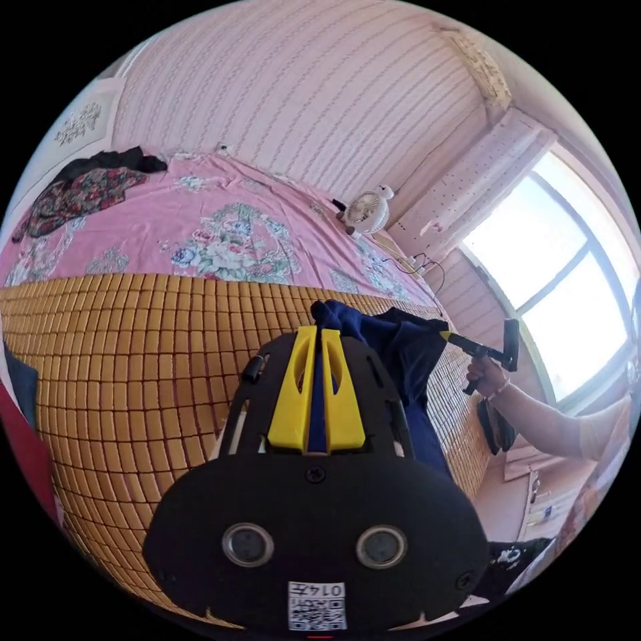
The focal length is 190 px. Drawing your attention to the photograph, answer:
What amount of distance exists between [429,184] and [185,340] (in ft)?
7.906

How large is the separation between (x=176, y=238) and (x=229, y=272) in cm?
17.7

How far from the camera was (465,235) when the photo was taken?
1.327 meters

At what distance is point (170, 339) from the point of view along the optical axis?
0.241 meters

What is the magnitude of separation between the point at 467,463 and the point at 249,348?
830mm

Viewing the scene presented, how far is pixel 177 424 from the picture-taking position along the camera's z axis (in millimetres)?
186

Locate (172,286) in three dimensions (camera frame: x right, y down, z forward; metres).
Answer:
(-0.292, -0.078, 0.284)

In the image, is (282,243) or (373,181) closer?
(282,243)

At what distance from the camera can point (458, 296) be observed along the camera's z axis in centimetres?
150.9

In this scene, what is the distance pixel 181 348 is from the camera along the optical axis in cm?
24.6

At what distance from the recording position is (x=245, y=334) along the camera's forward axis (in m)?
0.330

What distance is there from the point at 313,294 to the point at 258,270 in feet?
0.513

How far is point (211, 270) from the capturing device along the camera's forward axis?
0.365 m

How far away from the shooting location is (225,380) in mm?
263

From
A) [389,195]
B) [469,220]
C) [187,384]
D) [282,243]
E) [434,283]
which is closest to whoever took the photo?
[187,384]

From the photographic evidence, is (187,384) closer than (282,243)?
Yes

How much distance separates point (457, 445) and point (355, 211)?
3.882 ft

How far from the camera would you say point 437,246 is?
4.913 feet

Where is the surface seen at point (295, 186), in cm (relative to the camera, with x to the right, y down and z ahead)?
(-19.0, -90.8, 100.5)

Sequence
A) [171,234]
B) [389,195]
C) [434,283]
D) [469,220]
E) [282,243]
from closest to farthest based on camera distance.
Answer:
[171,234]
[282,243]
[389,195]
[469,220]
[434,283]

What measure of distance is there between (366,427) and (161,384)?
28.7 centimetres

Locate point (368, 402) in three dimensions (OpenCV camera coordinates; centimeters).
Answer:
(1.8, 3.2, 7.4)
